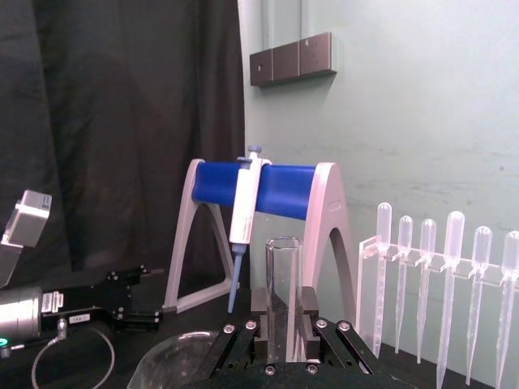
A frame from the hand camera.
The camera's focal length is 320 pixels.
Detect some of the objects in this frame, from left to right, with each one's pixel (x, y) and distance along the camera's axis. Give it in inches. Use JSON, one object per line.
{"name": "black curtain", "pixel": [106, 106], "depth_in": 30.4}
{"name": "clear glass bowl", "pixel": [172, 363], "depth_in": 11.7}
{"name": "white and blue micropipette", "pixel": [249, 174], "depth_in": 17.3}
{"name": "clear acrylic pipette rack", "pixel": [372, 262], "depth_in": 14.2}
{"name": "clear plastic transfer pipette", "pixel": [383, 210], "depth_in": 13.7}
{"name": "clear plastic transfer pipette", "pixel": [405, 224], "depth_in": 13.2}
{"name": "clear plastic transfer pipette", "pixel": [428, 227], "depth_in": 12.5}
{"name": "clear plastic transfer pipette", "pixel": [455, 221], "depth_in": 11.8}
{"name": "clear plastic transfer pipette", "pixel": [482, 235], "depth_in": 11.2}

